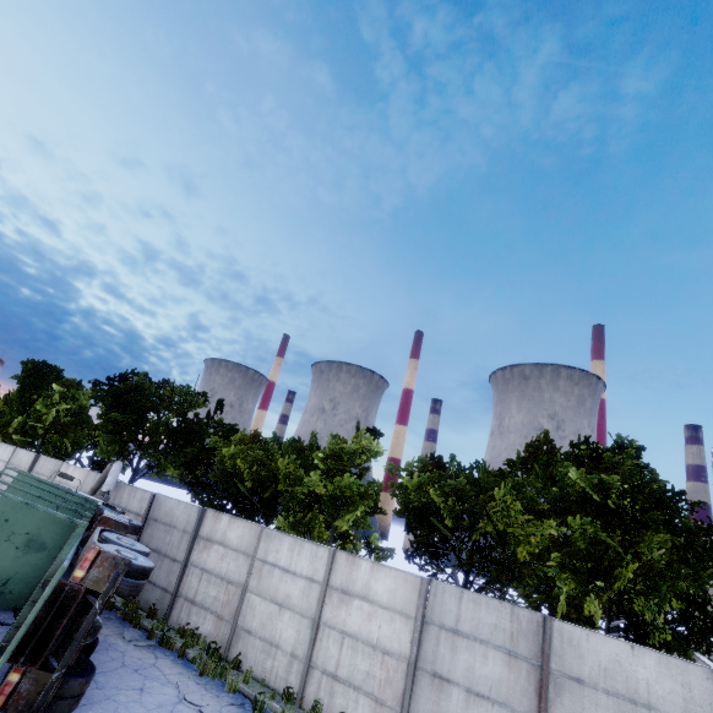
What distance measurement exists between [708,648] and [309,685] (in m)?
9.33

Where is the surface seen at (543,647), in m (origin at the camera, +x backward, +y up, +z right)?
(-8.28, -6.25, 3.97)

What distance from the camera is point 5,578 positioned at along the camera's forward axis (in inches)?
423

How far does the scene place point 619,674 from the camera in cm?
744

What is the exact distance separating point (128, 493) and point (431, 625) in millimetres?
13246

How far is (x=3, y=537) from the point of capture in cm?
1090

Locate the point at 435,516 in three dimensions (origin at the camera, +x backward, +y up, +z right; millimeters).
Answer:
(-13961, -5818, 2820)

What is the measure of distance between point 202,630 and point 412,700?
22.5 ft

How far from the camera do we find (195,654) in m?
11.1

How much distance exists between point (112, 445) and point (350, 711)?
18.8 metres

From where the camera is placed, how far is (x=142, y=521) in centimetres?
1497

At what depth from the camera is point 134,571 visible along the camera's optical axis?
26.4 ft

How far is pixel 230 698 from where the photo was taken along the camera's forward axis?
9.22m

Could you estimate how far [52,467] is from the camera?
20.5 meters

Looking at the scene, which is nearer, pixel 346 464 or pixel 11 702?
pixel 11 702

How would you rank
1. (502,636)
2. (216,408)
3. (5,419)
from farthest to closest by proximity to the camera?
(5,419) > (216,408) > (502,636)

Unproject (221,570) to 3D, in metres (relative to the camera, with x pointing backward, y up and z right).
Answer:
(-12.60, -7.07, -4.43)

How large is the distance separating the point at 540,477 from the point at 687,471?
91.6 m

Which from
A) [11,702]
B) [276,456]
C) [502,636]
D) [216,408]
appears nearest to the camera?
[11,702]

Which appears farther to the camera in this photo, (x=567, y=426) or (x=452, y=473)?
(x=567, y=426)

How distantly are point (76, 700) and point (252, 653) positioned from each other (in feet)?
15.4

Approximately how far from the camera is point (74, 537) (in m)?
7.70

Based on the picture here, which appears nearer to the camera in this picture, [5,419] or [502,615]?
[502,615]
